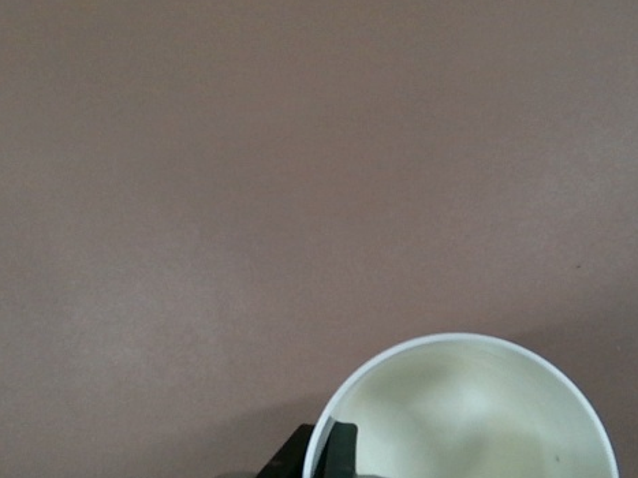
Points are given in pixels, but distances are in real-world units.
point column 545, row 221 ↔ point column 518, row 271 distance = 32 mm
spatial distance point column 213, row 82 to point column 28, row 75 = 111 mm
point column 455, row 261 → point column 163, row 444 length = 189 mm
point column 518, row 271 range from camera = 286 mm
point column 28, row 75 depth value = 329 mm
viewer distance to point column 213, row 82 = 319 mm
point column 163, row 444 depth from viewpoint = 286 mm
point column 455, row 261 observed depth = 290 mm
